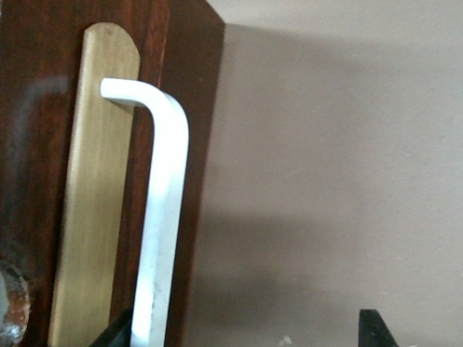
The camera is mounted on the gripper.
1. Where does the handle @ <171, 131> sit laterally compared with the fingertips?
0.028 metres left
